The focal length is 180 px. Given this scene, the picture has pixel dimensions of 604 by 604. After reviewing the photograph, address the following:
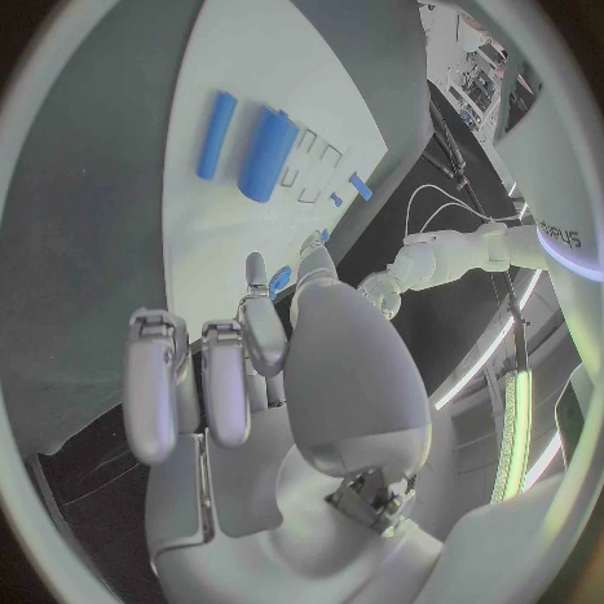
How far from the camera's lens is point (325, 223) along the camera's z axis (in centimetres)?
35.7

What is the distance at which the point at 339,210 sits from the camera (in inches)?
14.28

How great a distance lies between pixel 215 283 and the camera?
0.231 m

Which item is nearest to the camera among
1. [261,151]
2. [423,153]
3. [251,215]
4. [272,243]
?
[261,151]

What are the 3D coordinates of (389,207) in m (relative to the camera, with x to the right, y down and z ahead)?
(0.391, -0.334, 0.676)

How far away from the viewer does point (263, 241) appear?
0.246 m

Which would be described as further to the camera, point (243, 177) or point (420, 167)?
point (420, 167)

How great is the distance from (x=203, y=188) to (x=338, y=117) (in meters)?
0.160

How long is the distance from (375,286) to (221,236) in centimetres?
35.4

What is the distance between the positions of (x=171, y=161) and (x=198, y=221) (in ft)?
0.192

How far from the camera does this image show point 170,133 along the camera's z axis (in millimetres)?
70

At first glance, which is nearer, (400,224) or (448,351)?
(400,224)

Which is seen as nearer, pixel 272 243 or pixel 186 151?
pixel 186 151

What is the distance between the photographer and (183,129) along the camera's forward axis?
74mm

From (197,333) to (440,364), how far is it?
1355 millimetres

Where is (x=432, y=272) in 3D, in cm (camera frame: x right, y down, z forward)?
(30.9, -5.6, 34.4)

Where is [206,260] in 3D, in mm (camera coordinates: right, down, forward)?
(-112, -39, 183)

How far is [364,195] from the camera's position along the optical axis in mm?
269

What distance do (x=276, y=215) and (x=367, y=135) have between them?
0.601ft

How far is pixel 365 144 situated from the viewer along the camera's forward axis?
0.760 feet

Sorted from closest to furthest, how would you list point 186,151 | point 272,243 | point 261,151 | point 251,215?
point 186,151
point 261,151
point 251,215
point 272,243

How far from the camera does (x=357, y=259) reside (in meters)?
0.831

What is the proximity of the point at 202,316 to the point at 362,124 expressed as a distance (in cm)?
34.6
